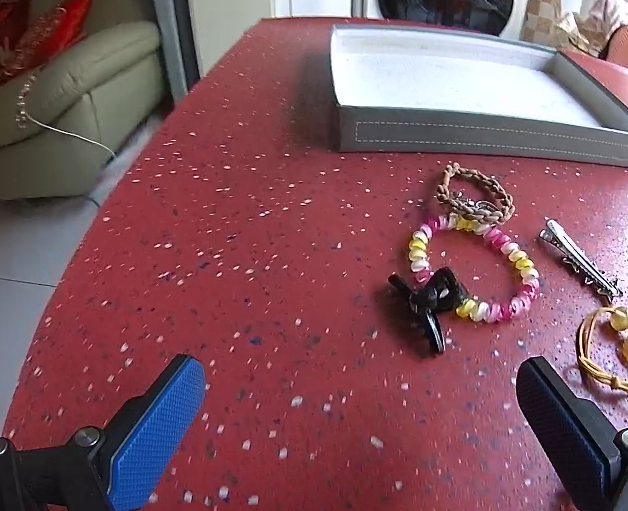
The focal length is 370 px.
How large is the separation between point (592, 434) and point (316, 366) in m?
0.116

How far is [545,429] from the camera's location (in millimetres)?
78

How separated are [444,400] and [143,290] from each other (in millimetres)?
162

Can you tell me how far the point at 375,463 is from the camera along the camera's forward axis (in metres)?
0.128

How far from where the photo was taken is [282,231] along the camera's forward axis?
0.690ft

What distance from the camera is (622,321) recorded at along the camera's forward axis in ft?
0.470

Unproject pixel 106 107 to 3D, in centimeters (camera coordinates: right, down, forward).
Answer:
(-58.3, -39.6, 85.6)

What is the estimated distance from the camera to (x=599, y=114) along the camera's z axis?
292 mm

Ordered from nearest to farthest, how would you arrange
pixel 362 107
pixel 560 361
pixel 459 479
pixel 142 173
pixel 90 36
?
pixel 459 479, pixel 560 361, pixel 362 107, pixel 142 173, pixel 90 36

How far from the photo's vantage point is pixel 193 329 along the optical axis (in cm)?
17.4

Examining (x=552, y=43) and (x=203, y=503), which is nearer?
(x=203, y=503)

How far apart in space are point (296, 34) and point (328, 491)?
0.513 meters

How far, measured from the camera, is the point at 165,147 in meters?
0.280

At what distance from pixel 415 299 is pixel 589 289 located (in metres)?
0.111

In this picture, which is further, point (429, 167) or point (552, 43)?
point (552, 43)

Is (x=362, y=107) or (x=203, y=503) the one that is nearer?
(x=203, y=503)

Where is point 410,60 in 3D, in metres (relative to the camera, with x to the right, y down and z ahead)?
(0.102, -0.217, 0.364)

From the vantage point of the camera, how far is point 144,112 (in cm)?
108.7

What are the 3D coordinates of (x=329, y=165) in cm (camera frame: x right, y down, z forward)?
(1.0, -6.0, 24.7)

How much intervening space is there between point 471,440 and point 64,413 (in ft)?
0.626

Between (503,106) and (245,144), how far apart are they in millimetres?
233

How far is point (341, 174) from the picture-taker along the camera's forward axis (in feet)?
0.786

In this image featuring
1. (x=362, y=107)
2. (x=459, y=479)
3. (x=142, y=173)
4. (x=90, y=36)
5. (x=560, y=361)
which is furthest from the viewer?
(x=90, y=36)
